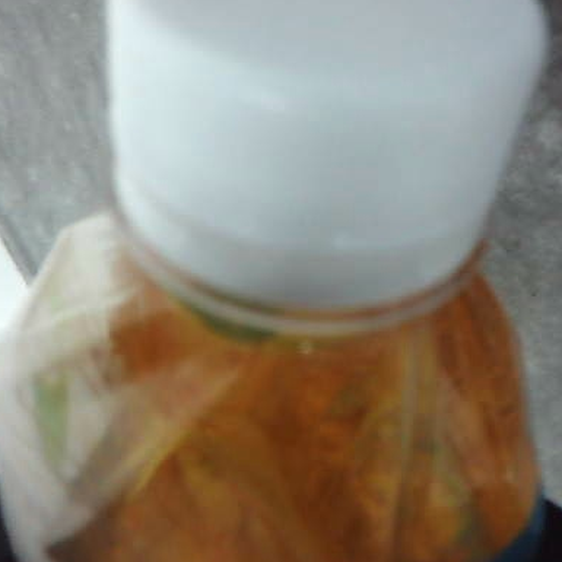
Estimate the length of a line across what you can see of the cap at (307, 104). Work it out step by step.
Actual size ≈ 15.6 cm
Edge pixels: (111, 104), (524, 104)
Size in pixels = 524 − 111 = 413 px
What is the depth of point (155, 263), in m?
0.27
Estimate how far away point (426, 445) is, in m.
0.09
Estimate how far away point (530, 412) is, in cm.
26.1
